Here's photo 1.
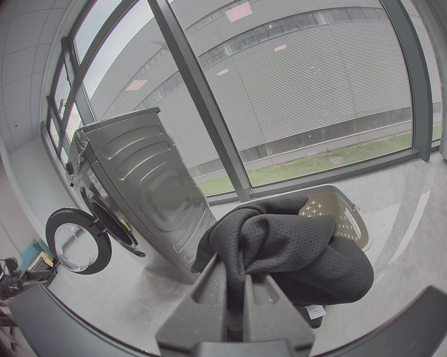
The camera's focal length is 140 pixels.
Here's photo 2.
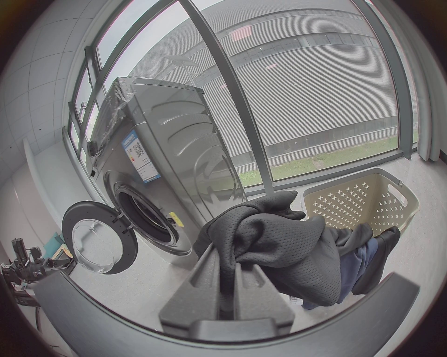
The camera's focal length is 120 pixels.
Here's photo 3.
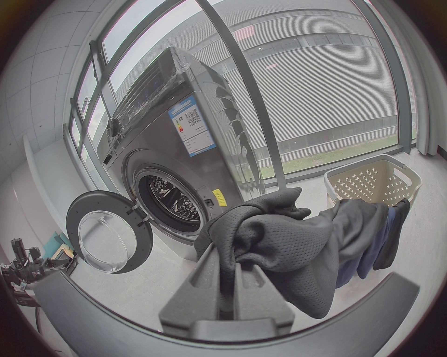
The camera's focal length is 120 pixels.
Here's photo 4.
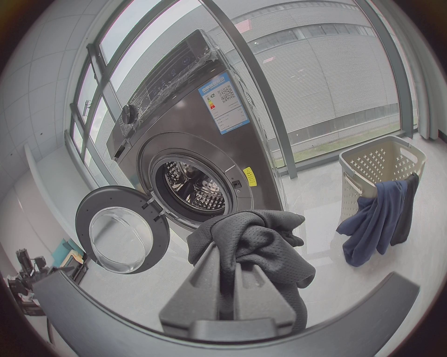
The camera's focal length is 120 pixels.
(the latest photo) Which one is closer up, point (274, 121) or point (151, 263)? Point (151, 263) is nearer.
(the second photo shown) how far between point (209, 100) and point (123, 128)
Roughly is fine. Around 806 mm, point to point.
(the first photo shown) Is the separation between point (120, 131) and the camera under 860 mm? Yes
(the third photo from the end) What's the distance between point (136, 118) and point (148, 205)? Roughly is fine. approx 252 mm
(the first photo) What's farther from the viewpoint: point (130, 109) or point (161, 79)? My answer is point (130, 109).
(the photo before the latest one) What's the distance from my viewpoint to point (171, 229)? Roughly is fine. Around 507 mm.
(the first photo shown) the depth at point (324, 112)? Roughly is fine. Point (324, 112) sits about 719 mm away.
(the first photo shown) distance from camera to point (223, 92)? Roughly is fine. Maybe 858 mm.
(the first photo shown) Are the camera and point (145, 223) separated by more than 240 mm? Yes
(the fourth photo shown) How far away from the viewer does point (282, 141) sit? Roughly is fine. Estimated at 811 mm.
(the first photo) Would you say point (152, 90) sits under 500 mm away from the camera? No
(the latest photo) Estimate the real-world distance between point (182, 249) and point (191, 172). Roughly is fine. approx 617 mm
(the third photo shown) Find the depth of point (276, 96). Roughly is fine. It's 759 mm away.
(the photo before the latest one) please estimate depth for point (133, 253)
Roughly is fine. Estimated at 457 mm.
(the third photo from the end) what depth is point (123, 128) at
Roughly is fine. Somewhere near 195 mm.
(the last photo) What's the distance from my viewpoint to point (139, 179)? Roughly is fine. About 455 mm.
